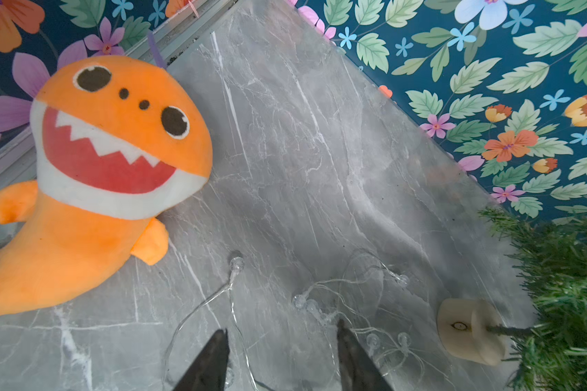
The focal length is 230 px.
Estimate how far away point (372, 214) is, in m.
0.364
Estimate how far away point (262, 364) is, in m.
0.242
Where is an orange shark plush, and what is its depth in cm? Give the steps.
Pixel: (123, 145)
Edges: (51, 305), (151, 65)
Apparent size = sqrt((151 - 51)^2 + (305 - 65)^2) = 260 px
Actual size ≈ 18.2 cm
Depth = focal length * actual size / apparent size = 230 * 18.2 / 260 = 16.1 cm
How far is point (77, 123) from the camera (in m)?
0.147
